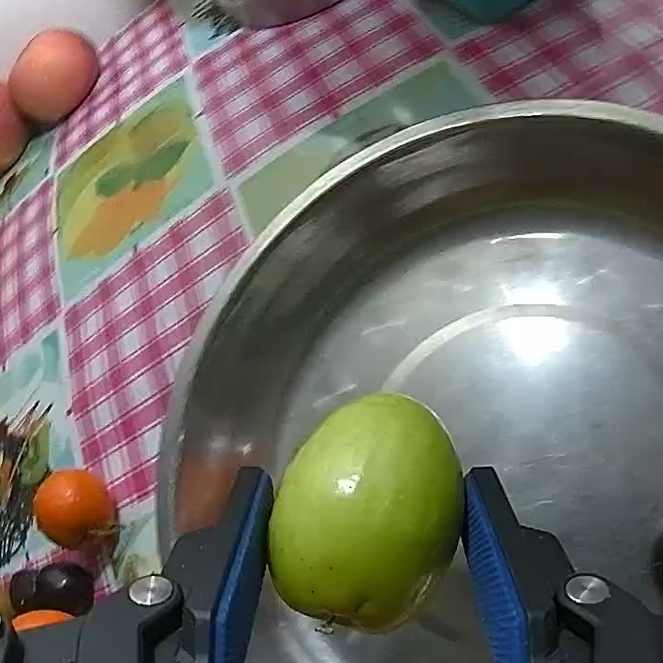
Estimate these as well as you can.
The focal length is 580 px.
Which vertical direction in the frame gets the steel plate at column 626, row 323 over to the green fruit at column 365, row 522?
Answer: down
Getting the green fruit at column 365, row 522 to the steel plate at column 626, row 323 means moving it which way on screen, right or left?
Answer: right
is the green fruit at column 365, row 522 too wide for a gripper opening of 2 centimeters?
Answer: yes
To get the steel plate at column 626, row 323 over to the green fruit at column 365, row 522, would it have to move closer to the camera or farther from the camera?
Answer: closer
